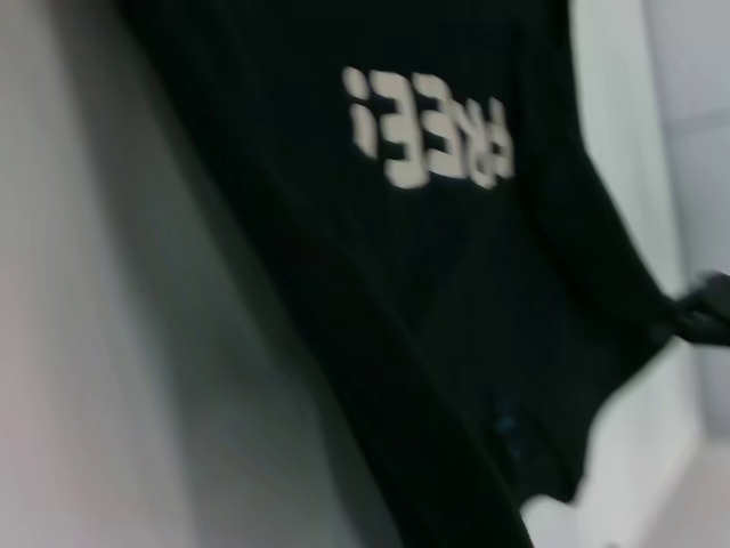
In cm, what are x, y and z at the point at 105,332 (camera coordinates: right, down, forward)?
(-6.6, 1.4, 18.3)

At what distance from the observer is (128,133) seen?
0.20 meters

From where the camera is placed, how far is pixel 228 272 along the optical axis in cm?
22.2

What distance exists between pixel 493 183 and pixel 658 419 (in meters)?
0.38

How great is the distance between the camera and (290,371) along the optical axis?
240 mm

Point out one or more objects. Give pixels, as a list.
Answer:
- shirt (456, 285)

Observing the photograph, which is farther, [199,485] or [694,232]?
[694,232]

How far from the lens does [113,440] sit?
0.18 meters

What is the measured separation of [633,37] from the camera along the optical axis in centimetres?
78.0

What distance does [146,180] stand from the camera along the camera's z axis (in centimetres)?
20.0

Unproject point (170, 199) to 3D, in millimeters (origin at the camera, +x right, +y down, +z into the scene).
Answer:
(-55, -23, 207)

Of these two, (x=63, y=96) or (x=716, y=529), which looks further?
(x=716, y=529)

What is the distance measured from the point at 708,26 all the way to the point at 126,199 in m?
0.80

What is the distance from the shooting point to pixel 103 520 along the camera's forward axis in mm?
175

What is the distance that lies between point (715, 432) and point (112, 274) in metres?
0.83

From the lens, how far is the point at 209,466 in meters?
0.20

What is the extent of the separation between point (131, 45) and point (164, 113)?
0.82 inches

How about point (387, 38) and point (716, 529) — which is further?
point (716, 529)
